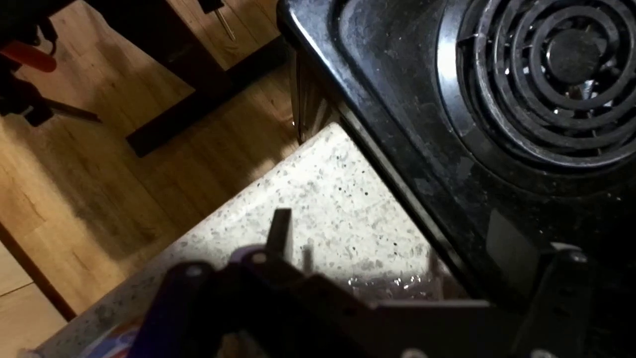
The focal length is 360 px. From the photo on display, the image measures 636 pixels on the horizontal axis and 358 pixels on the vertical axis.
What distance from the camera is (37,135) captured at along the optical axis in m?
1.077

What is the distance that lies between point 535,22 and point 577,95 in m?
0.059

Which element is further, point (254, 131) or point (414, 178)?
point (254, 131)

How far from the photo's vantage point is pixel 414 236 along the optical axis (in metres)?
0.292

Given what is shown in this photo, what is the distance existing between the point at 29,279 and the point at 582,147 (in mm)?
1280

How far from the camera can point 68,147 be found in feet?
3.553

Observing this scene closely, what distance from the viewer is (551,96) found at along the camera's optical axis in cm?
25.0

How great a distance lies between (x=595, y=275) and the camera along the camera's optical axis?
0.354 feet

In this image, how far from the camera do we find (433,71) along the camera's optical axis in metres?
0.246

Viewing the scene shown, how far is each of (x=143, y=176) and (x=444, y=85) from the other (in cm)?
104.6

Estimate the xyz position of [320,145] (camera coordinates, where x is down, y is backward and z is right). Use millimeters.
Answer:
(-27, -285, -1)

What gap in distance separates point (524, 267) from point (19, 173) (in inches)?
53.55

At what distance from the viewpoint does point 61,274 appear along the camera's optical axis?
1.102m

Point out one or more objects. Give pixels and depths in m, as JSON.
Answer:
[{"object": "stove", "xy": [397, 99], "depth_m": 0.241}, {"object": "worktop", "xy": [348, 199], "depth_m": 0.288}]

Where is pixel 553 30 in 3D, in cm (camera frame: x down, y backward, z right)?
(-10.3, -25.3, 16.1)

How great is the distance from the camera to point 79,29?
107.5cm

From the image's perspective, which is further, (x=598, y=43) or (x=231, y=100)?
(x=231, y=100)

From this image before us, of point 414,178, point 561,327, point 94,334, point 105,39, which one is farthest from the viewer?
point 105,39
